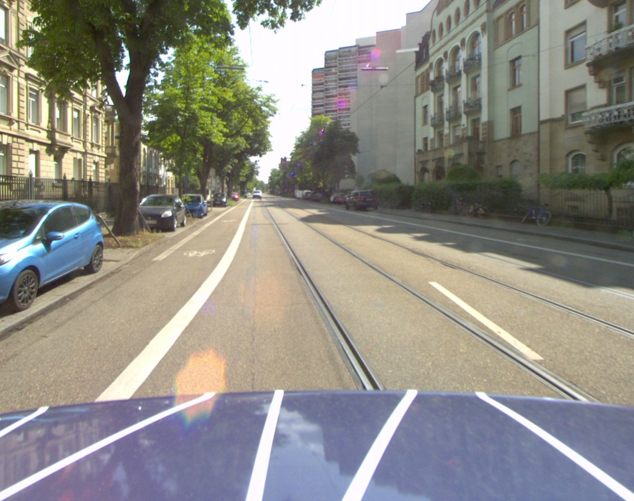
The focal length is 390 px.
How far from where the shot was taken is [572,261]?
10080mm

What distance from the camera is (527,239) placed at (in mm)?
14693

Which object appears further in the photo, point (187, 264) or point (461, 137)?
point (461, 137)

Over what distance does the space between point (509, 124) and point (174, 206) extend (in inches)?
954

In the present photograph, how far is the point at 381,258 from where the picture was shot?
32.4 ft

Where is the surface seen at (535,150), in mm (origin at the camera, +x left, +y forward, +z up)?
(-13933, 26208, 6617)

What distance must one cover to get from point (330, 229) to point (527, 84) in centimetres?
1930

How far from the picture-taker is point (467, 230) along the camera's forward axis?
17.2 metres

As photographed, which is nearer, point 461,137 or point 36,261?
point 36,261

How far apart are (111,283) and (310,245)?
591 centimetres

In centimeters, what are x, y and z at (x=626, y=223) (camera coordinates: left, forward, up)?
(-1172, 1632, 115)

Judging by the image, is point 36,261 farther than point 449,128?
No

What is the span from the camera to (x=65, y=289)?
6.91m

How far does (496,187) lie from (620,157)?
6143mm

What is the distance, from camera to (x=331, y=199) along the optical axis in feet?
192

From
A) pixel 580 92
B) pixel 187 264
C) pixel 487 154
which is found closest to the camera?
pixel 187 264

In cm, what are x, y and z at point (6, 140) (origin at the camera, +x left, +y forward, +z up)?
(1715, 1944, 596)

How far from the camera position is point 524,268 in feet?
29.6

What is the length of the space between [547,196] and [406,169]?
26881 millimetres

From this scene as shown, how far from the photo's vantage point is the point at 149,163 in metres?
47.6

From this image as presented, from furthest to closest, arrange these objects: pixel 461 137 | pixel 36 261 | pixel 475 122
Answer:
1. pixel 461 137
2. pixel 475 122
3. pixel 36 261

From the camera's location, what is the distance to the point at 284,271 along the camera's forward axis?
8290 mm

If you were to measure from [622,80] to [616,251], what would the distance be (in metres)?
13.9
